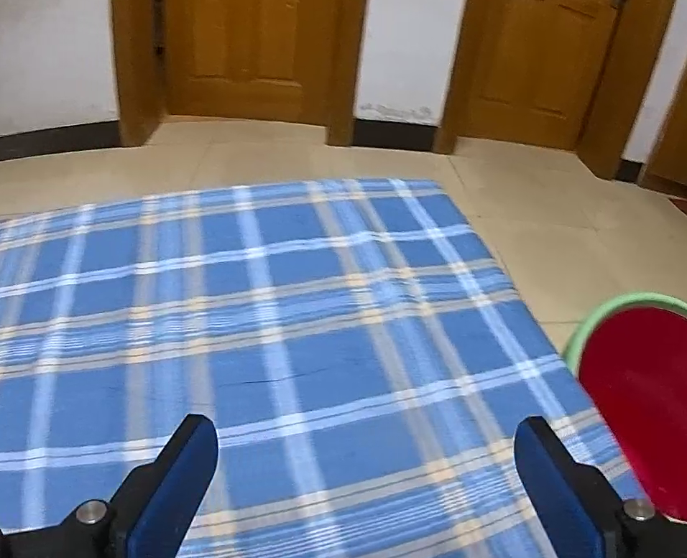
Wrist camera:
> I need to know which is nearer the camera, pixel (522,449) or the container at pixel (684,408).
pixel (522,449)
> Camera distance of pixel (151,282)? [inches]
11.9
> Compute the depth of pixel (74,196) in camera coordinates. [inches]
55.2
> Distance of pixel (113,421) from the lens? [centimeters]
21.6
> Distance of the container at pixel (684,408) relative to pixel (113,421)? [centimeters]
53.7
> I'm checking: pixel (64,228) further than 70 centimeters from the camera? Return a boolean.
false
